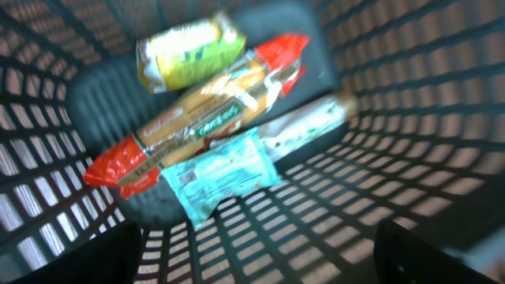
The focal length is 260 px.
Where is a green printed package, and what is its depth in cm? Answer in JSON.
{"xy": [226, 173], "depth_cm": 31.8}
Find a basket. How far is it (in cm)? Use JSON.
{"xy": [405, 166], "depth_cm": 27.3}
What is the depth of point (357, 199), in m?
0.257
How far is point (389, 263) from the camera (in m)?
0.077
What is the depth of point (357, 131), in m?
0.380
